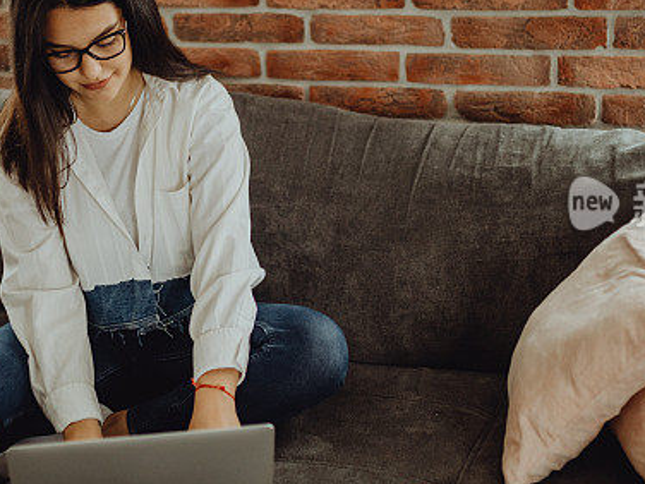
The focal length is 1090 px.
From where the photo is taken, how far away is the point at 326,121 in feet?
6.85

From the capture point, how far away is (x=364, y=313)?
6.47 ft

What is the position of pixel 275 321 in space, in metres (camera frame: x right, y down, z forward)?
(-0.08, 0.13, 1.80)

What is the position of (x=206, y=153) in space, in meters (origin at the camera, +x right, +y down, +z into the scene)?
(-0.19, -0.14, 1.76)

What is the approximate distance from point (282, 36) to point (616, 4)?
694 millimetres

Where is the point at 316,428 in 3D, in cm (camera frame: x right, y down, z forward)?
(-1, 29, 174)

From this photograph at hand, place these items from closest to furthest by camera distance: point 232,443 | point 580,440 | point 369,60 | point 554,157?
point 232,443 → point 580,440 → point 554,157 → point 369,60

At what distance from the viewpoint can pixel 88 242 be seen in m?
1.74

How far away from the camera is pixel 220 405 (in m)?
1.57

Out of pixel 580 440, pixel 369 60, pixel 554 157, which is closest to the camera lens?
pixel 580 440

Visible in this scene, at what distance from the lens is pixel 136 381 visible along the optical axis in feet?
5.78

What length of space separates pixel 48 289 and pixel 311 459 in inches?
19.3

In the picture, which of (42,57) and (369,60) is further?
(369,60)

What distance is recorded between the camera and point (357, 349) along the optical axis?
1990 mm

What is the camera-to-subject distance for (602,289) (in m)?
1.61

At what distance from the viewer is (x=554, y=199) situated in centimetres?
187

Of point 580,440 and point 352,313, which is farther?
point 352,313

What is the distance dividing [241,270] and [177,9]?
933 mm

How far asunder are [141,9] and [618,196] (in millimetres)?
841

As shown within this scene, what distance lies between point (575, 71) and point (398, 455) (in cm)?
90

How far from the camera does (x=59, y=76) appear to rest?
1.65 m

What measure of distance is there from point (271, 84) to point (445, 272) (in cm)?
70

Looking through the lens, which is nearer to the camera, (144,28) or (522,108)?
(144,28)
